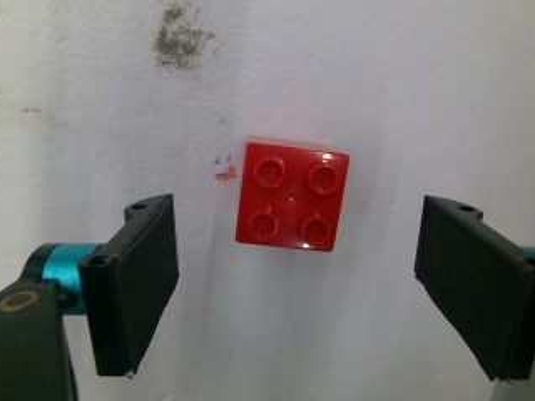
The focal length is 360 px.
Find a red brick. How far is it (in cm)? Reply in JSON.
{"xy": [293, 196], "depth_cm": 11.0}
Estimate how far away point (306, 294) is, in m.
0.158
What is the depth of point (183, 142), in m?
0.144
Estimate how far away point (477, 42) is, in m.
0.138
